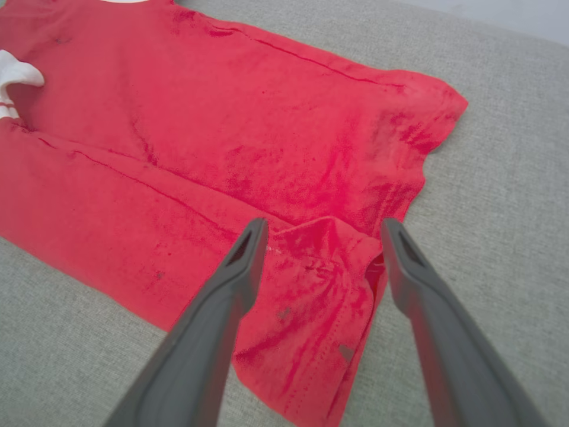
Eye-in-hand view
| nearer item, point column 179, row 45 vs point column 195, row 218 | point column 195, row 218 |
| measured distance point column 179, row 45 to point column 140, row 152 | 11.7cm |
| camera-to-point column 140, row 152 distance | 21.7cm |
